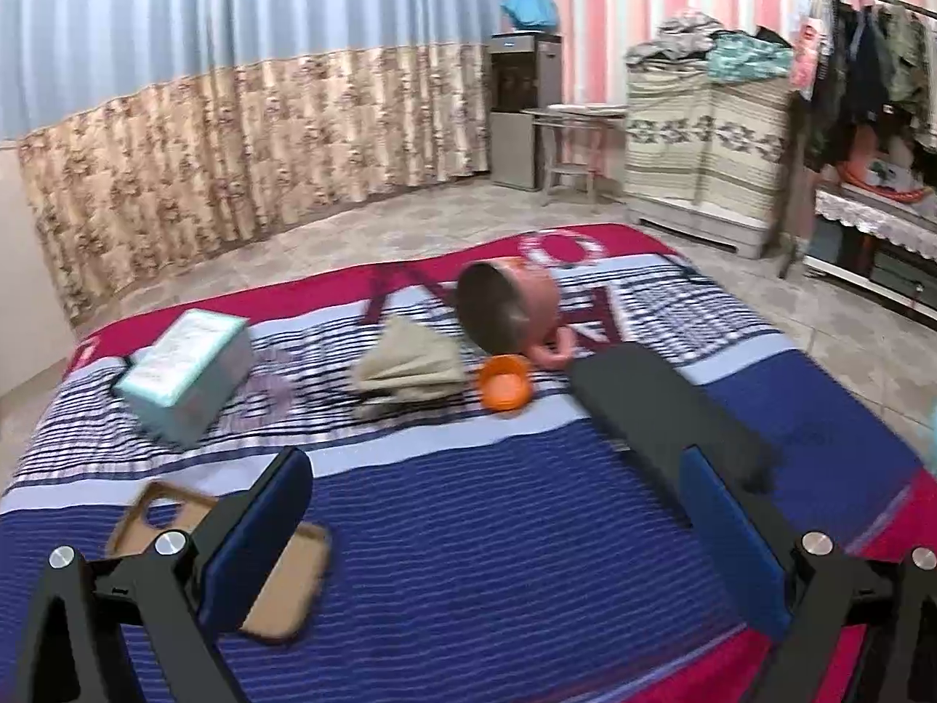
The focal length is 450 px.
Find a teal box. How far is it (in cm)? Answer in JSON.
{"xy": [179, 384], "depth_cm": 25.8}
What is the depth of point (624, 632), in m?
0.168
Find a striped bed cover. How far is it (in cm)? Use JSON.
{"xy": [518, 631], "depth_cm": 17.4}
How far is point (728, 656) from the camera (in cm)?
14.4
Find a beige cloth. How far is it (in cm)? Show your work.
Pixel: (413, 362)
Opposite edges: (352, 374), (458, 346)
Size in the image = √((458 - 352)² + (374 - 346)²) = 110 px
Real size ≈ 7.9 cm
Distance from the camera = focal length × real size / size in the image = 450 × 7.9 / 110 = 32.3 cm
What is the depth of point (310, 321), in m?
0.390
